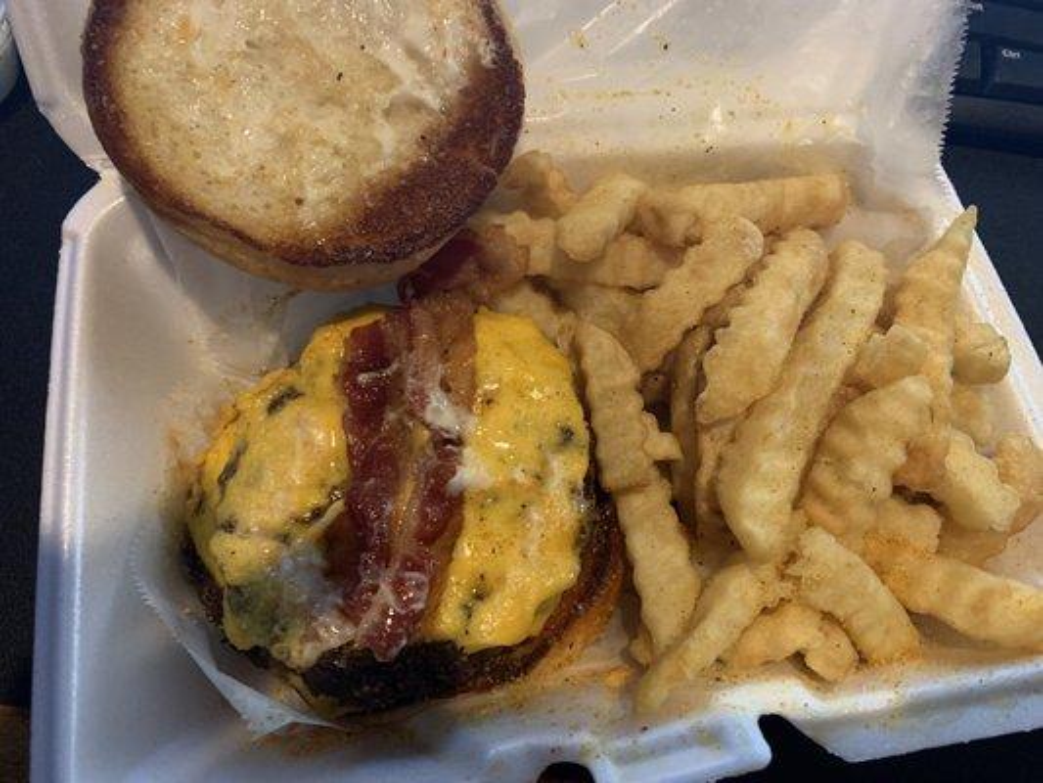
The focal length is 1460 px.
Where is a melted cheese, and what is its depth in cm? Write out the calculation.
Location: (310, 472)
Edge pixels: (192, 535), (588, 460)
Size in the image = sqrt((588 - 192)**2 + (535 - 460)**2) = 403 px
Actual size ~ 9.6 cm
Depth = focal length * actual size / size in the image = 1460 * 9.6 / 403 = 34.8 cm
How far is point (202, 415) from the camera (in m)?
0.386
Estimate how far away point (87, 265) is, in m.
0.363
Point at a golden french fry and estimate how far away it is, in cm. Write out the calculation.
Location: (638, 486)
Edge pixels: (591, 325), (670, 643)
Size in the image = sqrt((670 - 591)**2 + (643 - 325)**2) = 328 px
Actual size ~ 7.9 cm
Depth = focal length * actual size / size in the image = 1460 * 7.9 / 328 = 35.2 cm
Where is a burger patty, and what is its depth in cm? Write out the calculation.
Location: (447, 658)
Edge pixels: (255, 662), (615, 599)
Size in the image = sqrt((615 - 255)**2 + (662 - 599)**2) = 365 px
Actual size ~ 8.7 cm
Depth = focal length * actual size / size in the image = 1460 * 8.7 / 365 = 34.8 cm
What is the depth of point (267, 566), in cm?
34.0
